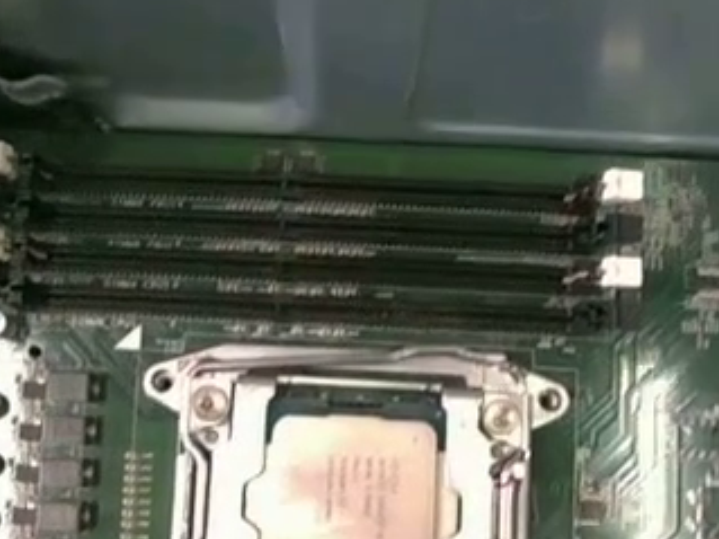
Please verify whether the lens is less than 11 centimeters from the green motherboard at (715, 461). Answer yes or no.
No

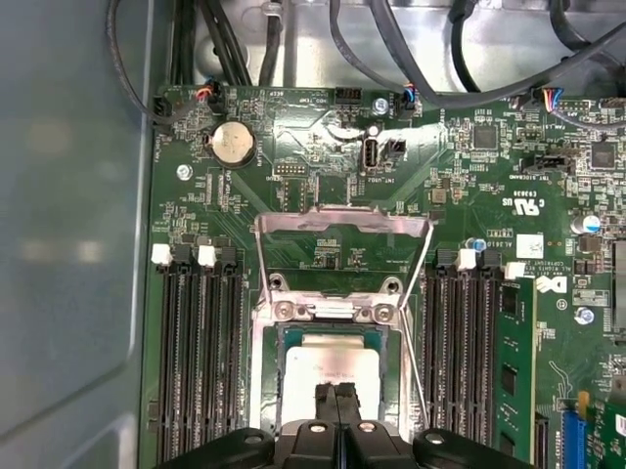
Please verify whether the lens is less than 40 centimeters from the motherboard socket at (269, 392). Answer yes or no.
Yes

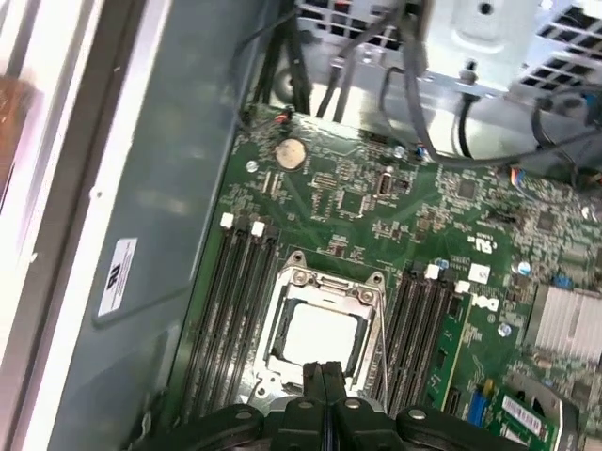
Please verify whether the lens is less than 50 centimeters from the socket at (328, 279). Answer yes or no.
Yes

